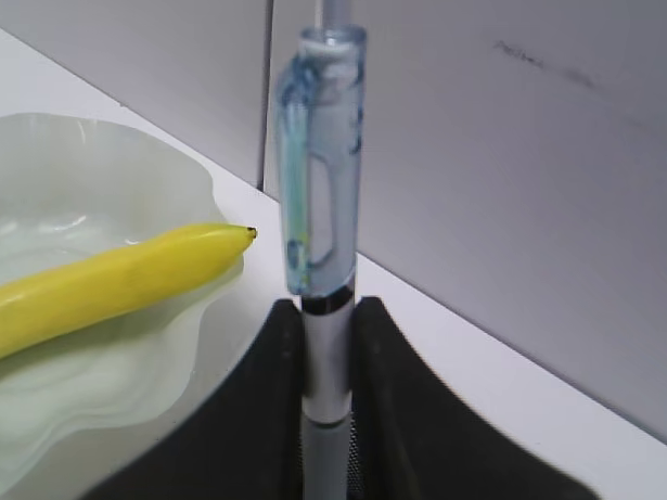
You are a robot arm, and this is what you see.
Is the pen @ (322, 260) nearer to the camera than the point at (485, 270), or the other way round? the pen @ (322, 260)
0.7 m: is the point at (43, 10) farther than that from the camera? no
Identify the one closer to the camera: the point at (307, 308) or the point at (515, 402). the point at (307, 308)
